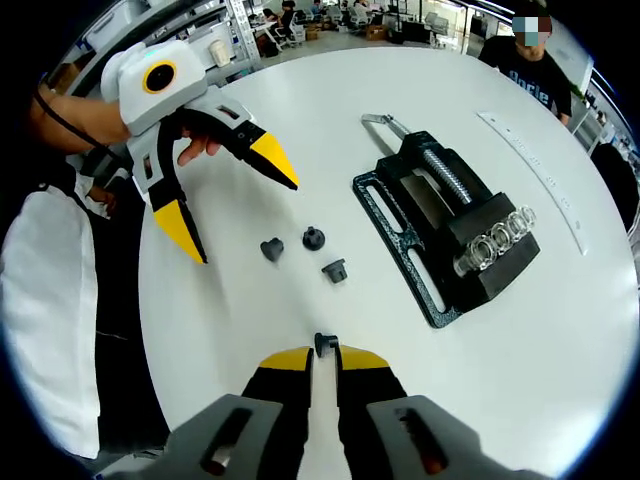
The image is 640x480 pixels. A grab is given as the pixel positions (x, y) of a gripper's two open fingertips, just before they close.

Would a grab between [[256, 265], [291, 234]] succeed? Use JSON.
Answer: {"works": true}

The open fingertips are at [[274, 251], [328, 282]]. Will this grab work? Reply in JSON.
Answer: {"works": false, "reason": "finger_hits_object"}

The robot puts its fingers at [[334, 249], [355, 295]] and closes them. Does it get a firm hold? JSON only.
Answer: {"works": true}

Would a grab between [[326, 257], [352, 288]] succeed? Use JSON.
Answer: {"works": true}

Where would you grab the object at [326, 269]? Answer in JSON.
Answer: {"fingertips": [[311, 280], [360, 268]]}

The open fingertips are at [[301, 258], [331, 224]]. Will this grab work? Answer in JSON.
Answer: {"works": true}

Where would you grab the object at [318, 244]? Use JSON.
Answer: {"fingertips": [[296, 262], [330, 218]]}

